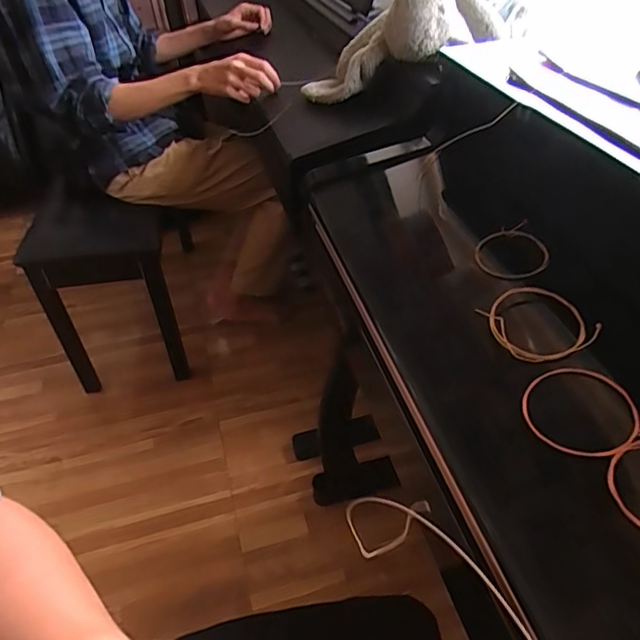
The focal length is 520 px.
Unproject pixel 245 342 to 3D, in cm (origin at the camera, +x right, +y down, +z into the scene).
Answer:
(-23.0, 6.9, 159.4)

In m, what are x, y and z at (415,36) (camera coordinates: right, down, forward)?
(0.143, -0.427, 0.777)

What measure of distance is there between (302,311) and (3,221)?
151.3 centimetres

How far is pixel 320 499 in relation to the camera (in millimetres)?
1167

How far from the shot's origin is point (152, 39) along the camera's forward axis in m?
1.52

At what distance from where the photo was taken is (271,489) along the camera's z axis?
47.15 inches

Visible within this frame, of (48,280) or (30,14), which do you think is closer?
(30,14)

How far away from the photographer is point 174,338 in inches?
65.06

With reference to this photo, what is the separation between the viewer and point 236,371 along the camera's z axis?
1.51m

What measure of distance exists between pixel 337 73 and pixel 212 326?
0.94m

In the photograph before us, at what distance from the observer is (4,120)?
7.322ft

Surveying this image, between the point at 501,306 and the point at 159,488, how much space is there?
1.02 meters

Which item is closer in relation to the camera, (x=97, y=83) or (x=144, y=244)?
(x=97, y=83)

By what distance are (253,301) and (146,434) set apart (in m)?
0.53

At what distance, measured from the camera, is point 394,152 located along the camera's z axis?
0.69 metres

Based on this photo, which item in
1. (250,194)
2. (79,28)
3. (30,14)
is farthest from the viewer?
(250,194)

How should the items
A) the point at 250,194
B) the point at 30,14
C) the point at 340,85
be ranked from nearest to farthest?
the point at 340,85 < the point at 30,14 < the point at 250,194

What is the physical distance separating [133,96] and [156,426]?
80.2cm

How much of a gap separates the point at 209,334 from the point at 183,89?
79.4cm

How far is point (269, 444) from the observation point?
50.55 inches

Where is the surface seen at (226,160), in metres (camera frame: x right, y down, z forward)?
(-0.241, -0.411, 1.327)

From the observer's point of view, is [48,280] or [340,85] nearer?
[340,85]

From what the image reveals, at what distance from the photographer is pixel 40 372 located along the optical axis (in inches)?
60.76
